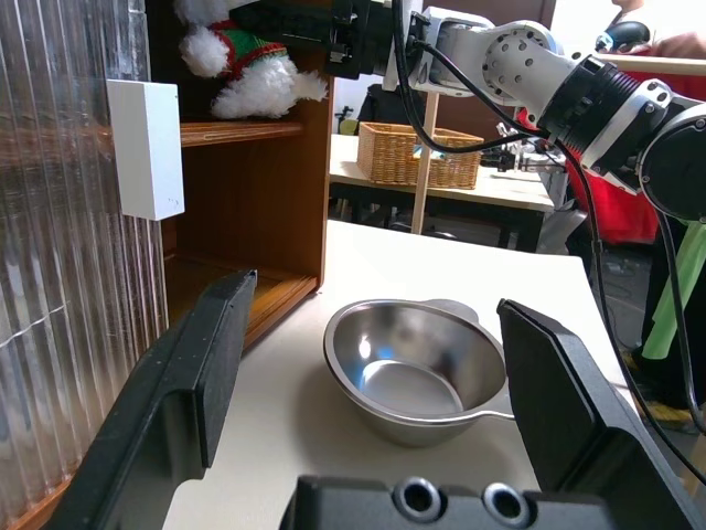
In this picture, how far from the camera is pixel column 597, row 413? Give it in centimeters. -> 6.9
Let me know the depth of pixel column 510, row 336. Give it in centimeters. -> 10.4
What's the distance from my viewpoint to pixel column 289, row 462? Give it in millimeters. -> 250
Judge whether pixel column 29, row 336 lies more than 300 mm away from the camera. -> No.
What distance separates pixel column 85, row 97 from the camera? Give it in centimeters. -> 16.5
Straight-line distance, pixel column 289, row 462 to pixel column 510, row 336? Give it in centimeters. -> 19.0
